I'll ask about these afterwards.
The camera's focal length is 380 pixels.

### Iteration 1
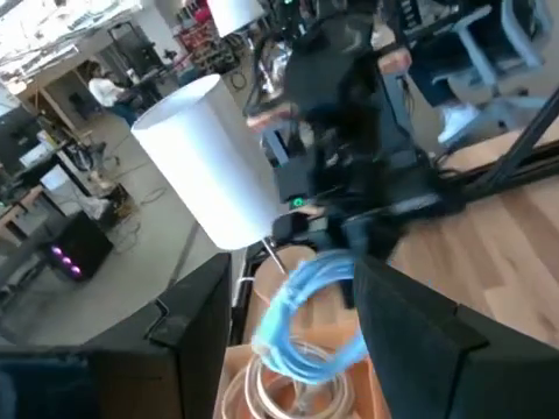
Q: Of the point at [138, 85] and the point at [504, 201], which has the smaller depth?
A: the point at [504, 201]
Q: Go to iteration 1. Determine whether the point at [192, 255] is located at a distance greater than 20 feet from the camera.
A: no
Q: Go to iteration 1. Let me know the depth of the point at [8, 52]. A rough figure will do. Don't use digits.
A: sixteen feet

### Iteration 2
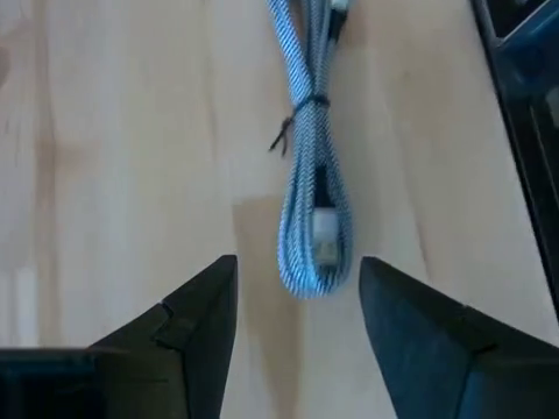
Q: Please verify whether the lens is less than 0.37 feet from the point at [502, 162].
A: no
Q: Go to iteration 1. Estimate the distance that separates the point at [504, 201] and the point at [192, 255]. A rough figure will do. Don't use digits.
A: eight feet
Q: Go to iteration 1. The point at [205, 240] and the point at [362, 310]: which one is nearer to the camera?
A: the point at [362, 310]
